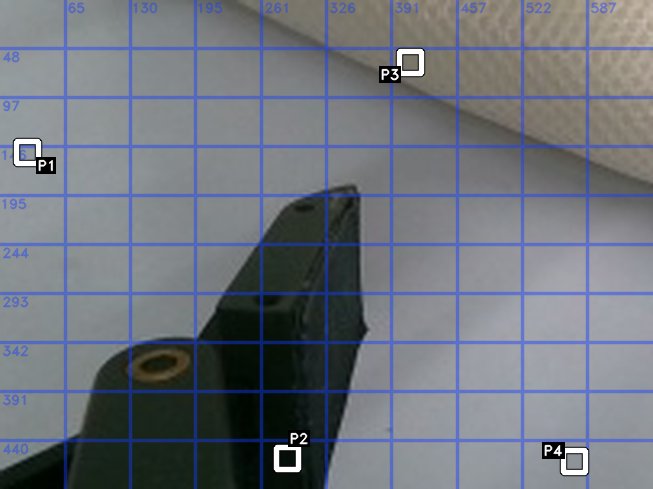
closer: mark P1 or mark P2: mark P2
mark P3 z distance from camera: 185 mm
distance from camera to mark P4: 168 mm
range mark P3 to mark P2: 130 mm
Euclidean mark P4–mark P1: 153 mm
